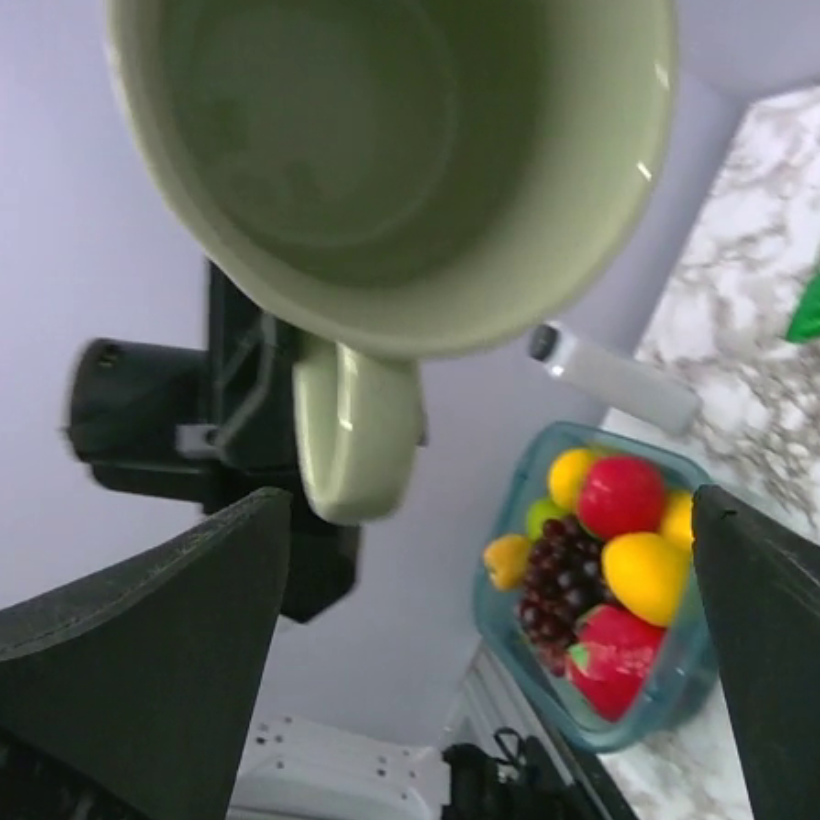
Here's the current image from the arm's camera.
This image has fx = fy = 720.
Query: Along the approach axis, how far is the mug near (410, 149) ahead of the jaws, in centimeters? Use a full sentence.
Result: The forward distance from the fingertips along the gripper's pointing direction to the mug near (410, 149) is 8.0 centimetres.
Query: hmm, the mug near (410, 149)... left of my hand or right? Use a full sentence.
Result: To center on the mug near (410, 149), the arm must translate left.
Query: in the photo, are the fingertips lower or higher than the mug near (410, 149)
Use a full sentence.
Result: The fingertips are lower in the photo.
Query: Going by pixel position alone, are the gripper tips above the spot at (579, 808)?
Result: Yes.
